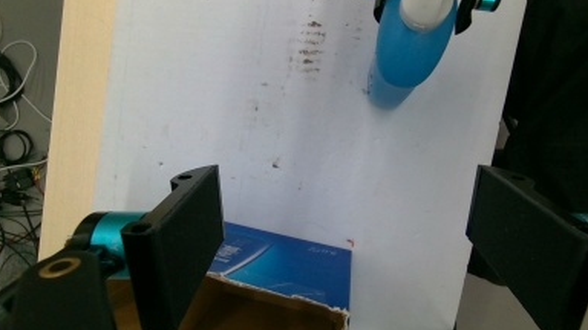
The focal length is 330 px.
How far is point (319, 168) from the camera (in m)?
0.42
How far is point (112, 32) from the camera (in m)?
0.43
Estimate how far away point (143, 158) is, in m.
0.44
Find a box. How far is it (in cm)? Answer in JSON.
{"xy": [268, 312], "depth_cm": 41.5}
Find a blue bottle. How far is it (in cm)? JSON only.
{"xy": [411, 49], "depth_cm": 23.6}
